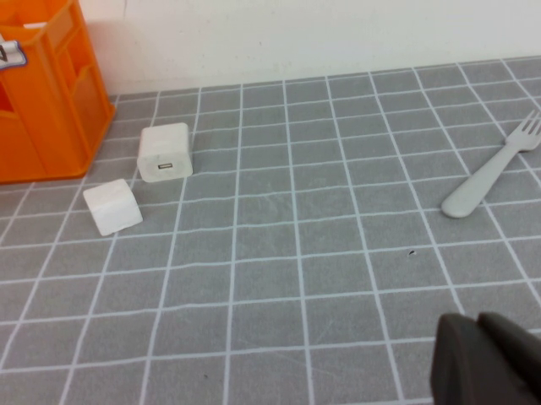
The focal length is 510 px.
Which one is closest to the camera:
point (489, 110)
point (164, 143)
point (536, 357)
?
point (536, 357)

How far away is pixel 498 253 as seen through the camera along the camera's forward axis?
0.377m

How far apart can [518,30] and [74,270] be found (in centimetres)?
56.1

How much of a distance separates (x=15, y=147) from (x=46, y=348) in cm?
21.6

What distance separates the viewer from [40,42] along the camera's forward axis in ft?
1.393

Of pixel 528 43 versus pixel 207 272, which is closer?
pixel 207 272

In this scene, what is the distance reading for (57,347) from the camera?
0.341 meters

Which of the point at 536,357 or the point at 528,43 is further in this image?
the point at 528,43

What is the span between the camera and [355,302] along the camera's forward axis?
1.150ft

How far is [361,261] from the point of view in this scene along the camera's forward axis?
0.381m

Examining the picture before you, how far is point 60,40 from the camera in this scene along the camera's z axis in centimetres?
47.2

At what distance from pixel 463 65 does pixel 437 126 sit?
15.1 cm

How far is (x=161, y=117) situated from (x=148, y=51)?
0.089m

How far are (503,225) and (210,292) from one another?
23.0 centimetres

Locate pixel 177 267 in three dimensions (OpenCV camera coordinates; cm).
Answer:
(-7.0, 4.1, 39.0)

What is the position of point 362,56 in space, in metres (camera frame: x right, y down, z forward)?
(0.114, -0.192, 0.628)

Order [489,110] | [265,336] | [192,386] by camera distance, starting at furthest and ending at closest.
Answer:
[489,110] > [265,336] > [192,386]

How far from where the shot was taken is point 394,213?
421mm

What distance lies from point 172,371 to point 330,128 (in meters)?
0.315

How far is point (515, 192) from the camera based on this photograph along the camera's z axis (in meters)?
0.429

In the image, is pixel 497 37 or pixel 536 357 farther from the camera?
pixel 497 37

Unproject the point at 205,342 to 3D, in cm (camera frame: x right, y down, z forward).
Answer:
(-4.1, 8.3, 33.3)

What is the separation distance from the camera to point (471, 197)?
1.371 ft
